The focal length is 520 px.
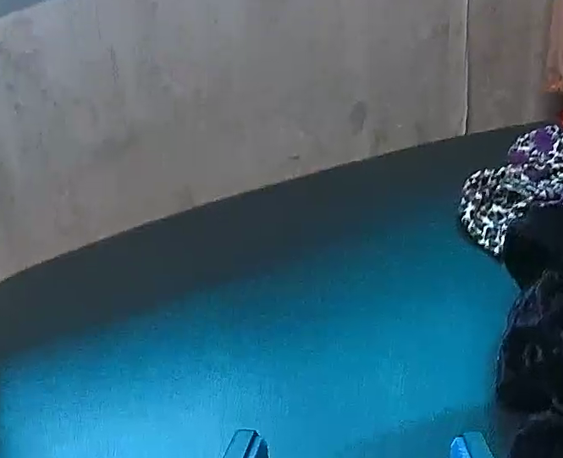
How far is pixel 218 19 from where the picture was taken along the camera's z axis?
0.677 metres

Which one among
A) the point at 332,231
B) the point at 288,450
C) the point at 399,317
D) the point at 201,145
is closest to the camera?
the point at 288,450

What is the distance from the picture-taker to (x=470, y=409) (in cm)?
28.4

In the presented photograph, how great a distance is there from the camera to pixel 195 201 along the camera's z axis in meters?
0.780

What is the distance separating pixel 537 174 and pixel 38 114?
58.9 centimetres

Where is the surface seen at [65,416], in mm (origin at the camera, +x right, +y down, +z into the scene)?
(-154, 123, 325)

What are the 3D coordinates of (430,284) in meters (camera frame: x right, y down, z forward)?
(0.115, 0.042, 0.392)

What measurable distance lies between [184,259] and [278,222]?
0.316ft

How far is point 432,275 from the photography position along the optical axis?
1.310 ft

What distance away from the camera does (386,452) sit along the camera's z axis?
0.883 feet

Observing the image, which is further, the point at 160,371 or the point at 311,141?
the point at 311,141

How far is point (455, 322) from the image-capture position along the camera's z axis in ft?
1.150

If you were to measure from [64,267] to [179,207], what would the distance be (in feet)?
0.976

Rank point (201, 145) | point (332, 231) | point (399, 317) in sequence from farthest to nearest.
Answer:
point (201, 145) > point (332, 231) > point (399, 317)

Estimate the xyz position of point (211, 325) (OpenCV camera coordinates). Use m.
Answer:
(-0.054, 0.071, 0.387)

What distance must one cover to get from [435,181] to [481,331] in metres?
0.234

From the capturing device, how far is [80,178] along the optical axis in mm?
677

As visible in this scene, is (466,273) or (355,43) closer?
(466,273)

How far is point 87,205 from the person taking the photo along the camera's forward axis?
69.7 cm

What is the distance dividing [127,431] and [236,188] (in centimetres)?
53.3

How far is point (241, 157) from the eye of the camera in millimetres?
788

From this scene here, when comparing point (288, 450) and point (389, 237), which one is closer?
point (288, 450)

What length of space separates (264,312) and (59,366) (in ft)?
0.546
